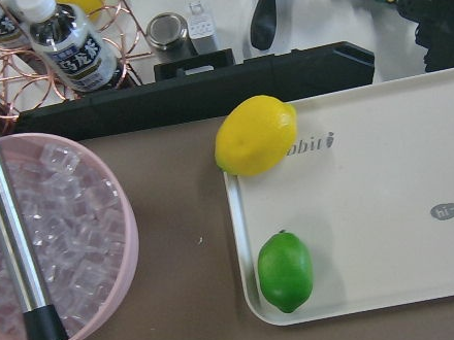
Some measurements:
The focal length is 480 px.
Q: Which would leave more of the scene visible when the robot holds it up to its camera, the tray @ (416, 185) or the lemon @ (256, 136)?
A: the lemon
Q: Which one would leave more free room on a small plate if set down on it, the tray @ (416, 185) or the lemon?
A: the lemon
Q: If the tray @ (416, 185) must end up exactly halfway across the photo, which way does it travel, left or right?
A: left
